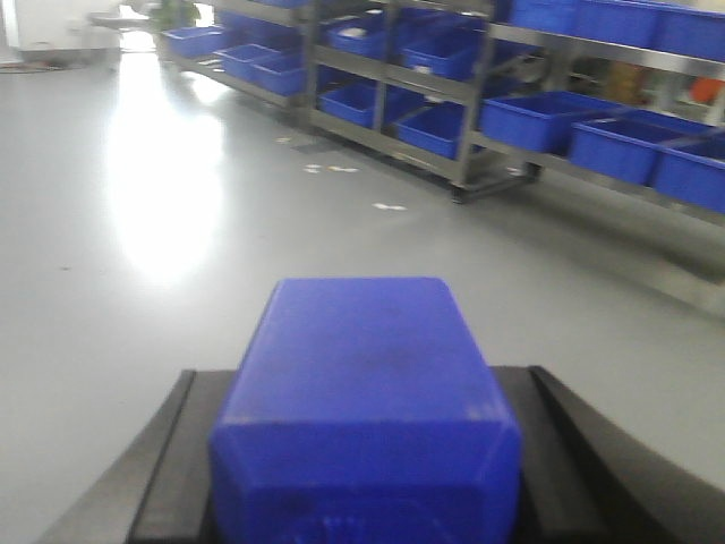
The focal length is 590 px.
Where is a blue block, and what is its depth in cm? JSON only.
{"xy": [366, 427], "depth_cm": 8.0}
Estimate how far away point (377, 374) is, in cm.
9.1
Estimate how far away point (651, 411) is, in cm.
163.0
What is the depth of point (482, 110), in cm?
289.9
